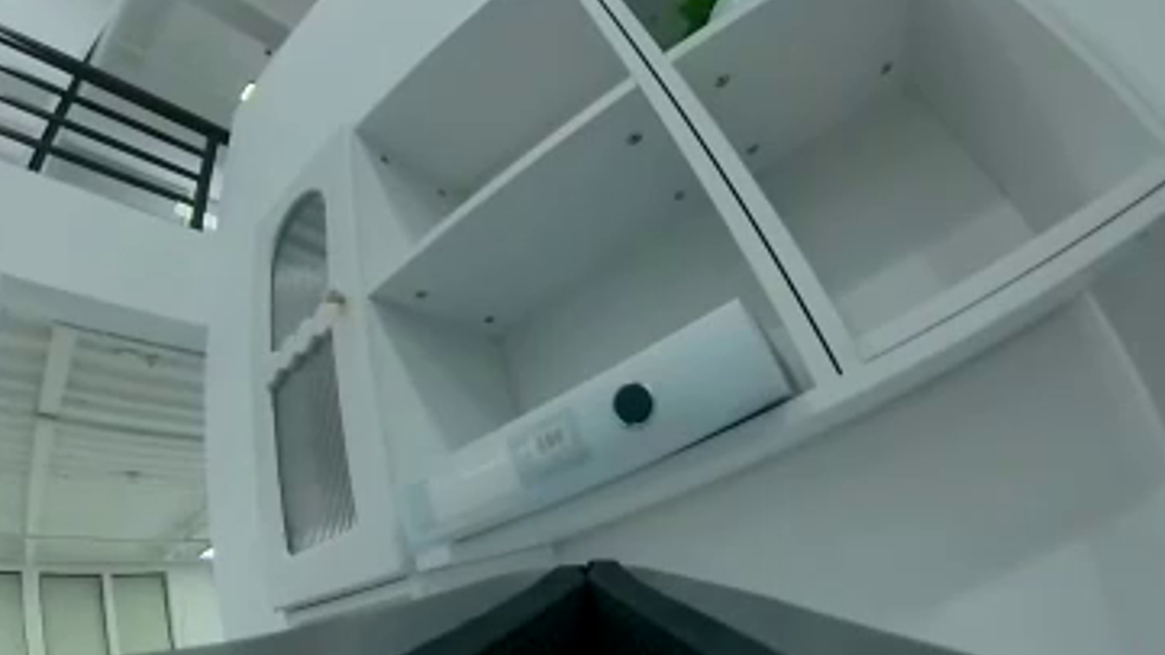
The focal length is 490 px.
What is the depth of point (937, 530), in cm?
40.8
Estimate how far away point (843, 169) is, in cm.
53.6
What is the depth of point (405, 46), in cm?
119.3
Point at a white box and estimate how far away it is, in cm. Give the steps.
Location: (601, 417)
Opposite edges: (564, 393), (609, 483)
Apparent size = √((609 - 564)² + (483 - 393)²) = 101 px
Actual size ≈ 6.7 cm
Depth = focal length · actual size / apparent size = 490 · 6.7 / 101 = 32.5 cm
